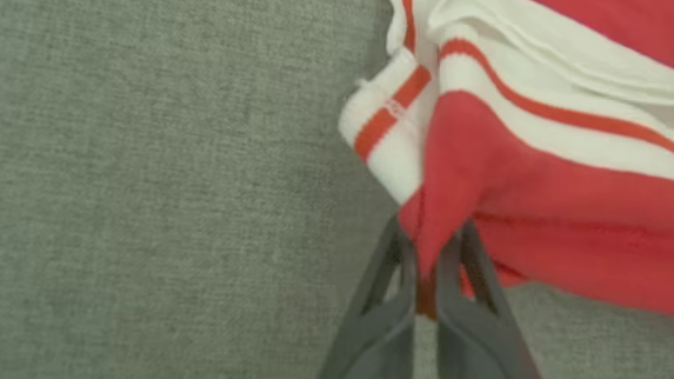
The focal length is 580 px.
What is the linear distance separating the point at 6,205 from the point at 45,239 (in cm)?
1.1

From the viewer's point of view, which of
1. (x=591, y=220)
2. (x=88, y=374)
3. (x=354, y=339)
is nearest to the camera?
(x=354, y=339)

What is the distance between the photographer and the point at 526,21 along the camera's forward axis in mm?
159

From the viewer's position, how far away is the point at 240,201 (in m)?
0.136

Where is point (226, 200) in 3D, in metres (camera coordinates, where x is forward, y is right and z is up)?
(0.135, -0.025, -0.002)

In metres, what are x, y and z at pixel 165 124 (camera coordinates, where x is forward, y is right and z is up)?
(0.137, -0.039, 0.015)

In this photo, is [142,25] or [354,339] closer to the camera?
[354,339]

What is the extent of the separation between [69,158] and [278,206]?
45mm

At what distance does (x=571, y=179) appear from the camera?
5.50 inches

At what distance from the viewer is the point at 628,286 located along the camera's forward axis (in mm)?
149

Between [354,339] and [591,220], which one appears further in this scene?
[591,220]

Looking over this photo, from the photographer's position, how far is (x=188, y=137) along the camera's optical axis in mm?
137

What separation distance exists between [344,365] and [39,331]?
79 millimetres

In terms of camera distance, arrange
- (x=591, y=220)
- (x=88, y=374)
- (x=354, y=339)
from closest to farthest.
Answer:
(x=354, y=339) < (x=88, y=374) < (x=591, y=220)

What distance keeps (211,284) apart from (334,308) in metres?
0.028

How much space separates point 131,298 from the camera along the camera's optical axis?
0.127 meters

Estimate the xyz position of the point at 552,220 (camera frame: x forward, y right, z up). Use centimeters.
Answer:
(14.4, 5.6, -0.8)

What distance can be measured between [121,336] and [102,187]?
3.2 centimetres

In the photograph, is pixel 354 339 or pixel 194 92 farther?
pixel 194 92

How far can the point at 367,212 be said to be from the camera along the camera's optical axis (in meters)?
0.141

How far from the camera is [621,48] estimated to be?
16.7 cm

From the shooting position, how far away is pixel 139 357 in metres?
0.125

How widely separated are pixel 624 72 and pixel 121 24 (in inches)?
5.46
